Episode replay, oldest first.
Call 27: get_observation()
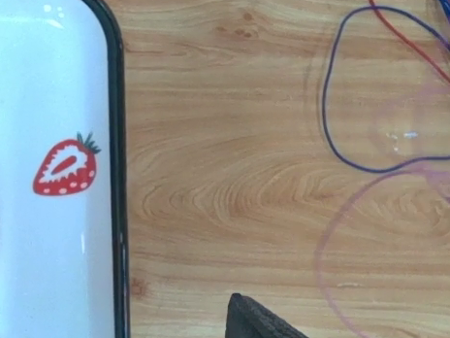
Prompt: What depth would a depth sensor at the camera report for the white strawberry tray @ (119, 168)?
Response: 14 inches

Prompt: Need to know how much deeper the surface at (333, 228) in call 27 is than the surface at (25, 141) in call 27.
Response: 2 inches

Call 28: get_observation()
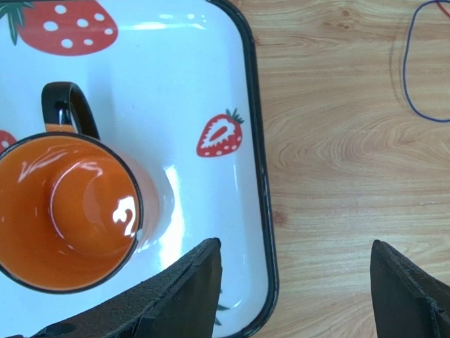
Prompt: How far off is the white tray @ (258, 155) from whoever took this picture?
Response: 13 inches

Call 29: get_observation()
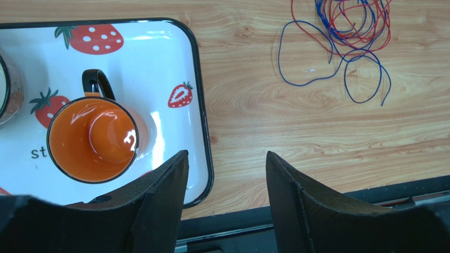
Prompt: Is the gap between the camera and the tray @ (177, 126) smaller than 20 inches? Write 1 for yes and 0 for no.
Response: 1

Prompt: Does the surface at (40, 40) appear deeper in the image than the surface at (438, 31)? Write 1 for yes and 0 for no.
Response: 0

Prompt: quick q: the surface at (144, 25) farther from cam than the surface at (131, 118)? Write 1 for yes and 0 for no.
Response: 1

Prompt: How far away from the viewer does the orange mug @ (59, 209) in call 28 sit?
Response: 13 inches

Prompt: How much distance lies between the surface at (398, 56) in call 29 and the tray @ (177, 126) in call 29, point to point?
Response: 16 inches

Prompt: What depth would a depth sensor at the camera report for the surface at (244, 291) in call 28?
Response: 13 inches

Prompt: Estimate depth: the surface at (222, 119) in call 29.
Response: 14 inches

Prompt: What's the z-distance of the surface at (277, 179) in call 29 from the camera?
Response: 4 inches

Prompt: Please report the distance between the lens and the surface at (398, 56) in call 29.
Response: 16 inches

